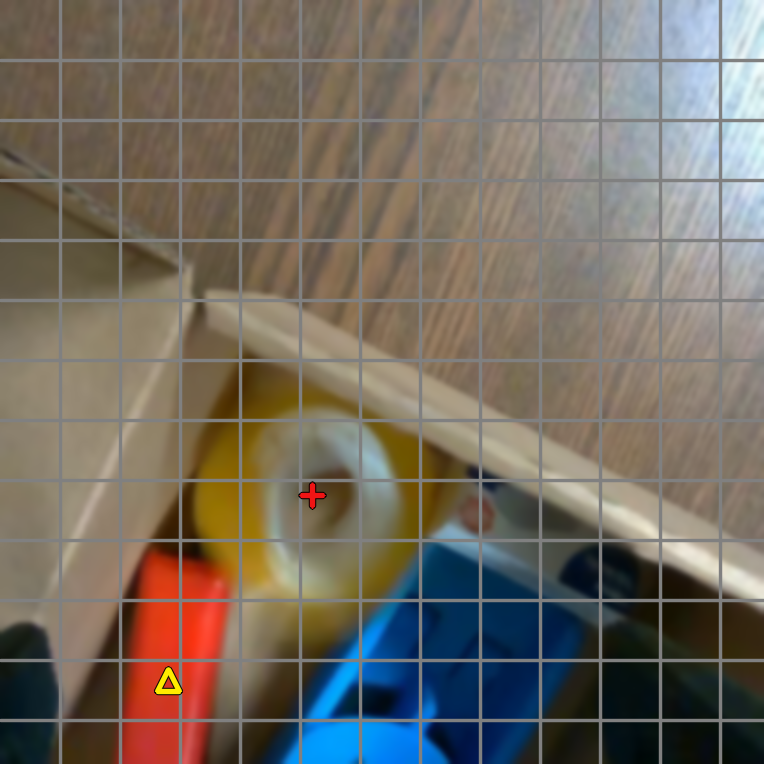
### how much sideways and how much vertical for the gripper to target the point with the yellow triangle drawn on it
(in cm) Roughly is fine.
4 cm left and 7 cm down

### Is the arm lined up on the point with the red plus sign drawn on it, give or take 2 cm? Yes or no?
no

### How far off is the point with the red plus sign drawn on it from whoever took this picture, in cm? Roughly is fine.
19 cm

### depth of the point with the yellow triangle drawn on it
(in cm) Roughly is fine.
18 cm

